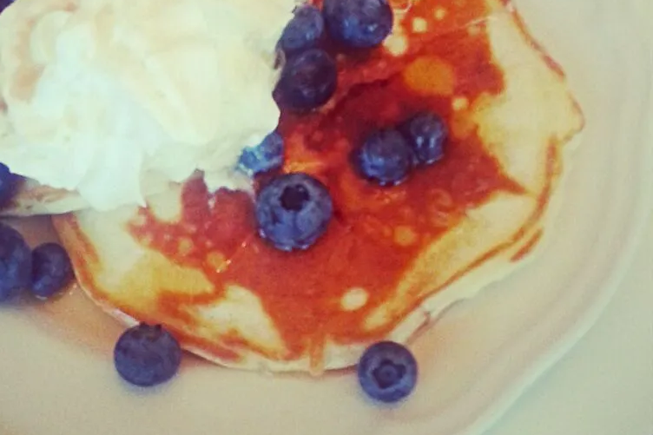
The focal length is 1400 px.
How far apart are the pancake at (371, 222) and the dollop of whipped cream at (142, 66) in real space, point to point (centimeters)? 5.7 cm.
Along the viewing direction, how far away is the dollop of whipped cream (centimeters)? 26.4 cm.
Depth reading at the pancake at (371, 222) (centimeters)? 28.0 cm.
